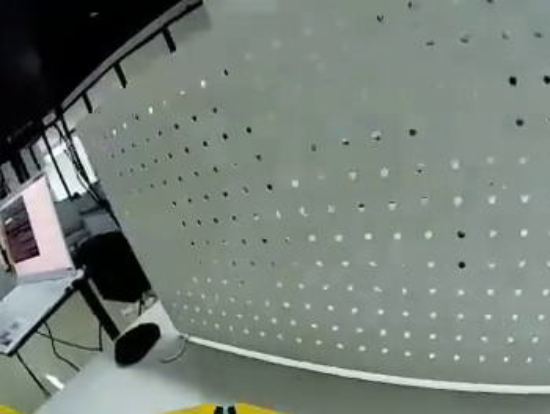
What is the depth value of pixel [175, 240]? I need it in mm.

Its depth is about 391 mm.

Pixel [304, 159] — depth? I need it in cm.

Pixel [304, 159] sits about 26.2 cm away.

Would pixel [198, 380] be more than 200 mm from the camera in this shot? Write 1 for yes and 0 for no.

1

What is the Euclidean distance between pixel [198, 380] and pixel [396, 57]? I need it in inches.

Estimated: 17.2 in.

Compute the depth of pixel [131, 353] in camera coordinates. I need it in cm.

I'd estimate 48.4 cm.

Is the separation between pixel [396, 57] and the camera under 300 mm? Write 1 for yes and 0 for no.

1

